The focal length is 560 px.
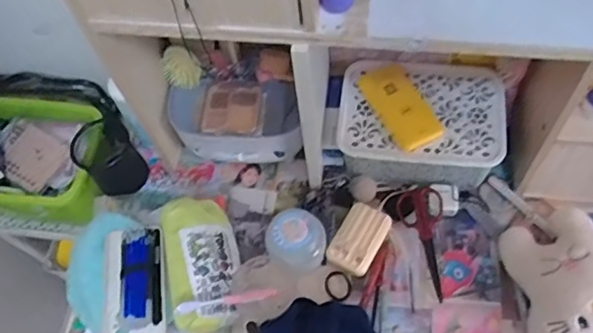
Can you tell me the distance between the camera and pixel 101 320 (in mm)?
700

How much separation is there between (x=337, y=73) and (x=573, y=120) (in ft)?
1.072

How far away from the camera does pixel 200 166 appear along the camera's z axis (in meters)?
0.844

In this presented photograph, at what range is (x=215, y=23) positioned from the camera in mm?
559

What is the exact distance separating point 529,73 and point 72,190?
2.201ft

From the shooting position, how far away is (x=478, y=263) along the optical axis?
2.440 ft

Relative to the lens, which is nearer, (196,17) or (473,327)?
(196,17)

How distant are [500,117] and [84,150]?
23.80 inches

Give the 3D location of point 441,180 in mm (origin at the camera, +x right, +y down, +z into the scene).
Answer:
(204, 20, 779)

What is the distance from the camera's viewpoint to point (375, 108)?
0.757m

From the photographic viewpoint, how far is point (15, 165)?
873 mm

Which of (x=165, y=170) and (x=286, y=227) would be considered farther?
(x=165, y=170)

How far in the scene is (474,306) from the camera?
728mm

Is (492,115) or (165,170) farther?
(165,170)

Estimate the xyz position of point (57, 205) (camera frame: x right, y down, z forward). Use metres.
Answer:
(-0.361, 0.059, 0.854)

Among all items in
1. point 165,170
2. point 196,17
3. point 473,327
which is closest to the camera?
point 196,17

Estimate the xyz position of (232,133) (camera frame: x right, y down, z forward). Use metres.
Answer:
(-0.085, -0.044, 0.740)

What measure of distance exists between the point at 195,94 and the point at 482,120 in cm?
39.0

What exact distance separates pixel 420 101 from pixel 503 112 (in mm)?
111

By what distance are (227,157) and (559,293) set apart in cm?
46.9

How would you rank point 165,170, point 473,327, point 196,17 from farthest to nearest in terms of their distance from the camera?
1. point 165,170
2. point 473,327
3. point 196,17

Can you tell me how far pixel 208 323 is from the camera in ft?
2.251

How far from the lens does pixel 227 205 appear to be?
2.650 ft
